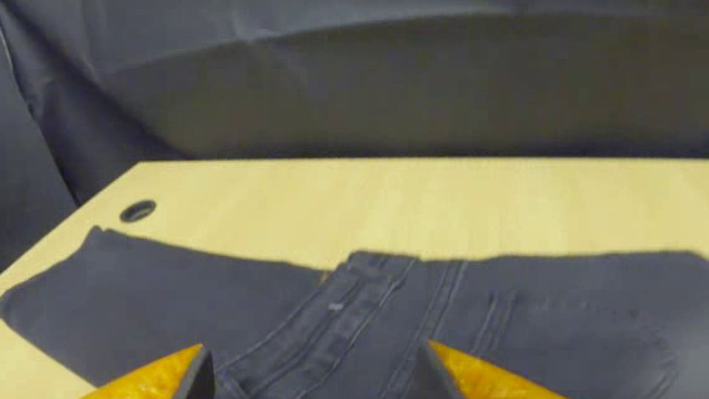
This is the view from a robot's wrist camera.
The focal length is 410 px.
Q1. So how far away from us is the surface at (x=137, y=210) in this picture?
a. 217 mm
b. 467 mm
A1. b

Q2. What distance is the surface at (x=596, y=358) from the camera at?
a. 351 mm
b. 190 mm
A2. b

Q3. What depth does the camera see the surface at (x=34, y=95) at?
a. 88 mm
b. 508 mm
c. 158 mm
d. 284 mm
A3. b

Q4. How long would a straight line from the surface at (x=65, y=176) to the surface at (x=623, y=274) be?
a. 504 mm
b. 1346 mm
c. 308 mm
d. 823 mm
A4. d

